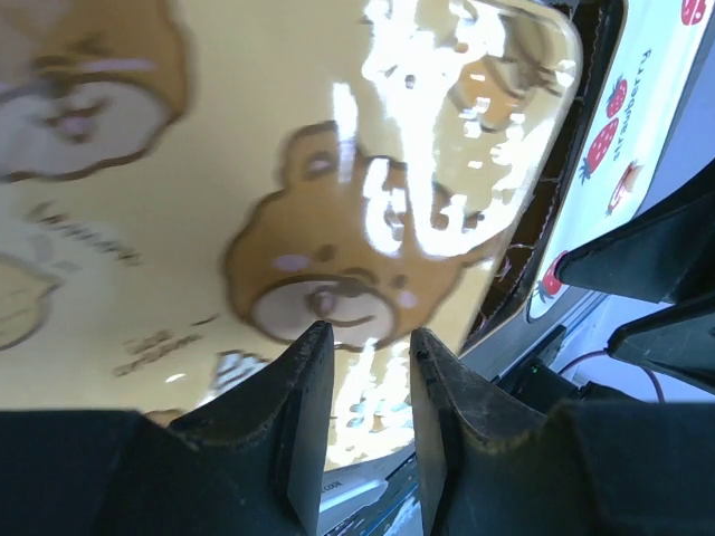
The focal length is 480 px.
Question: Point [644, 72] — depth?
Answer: 16.2 in.

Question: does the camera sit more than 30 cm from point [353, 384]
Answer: No.

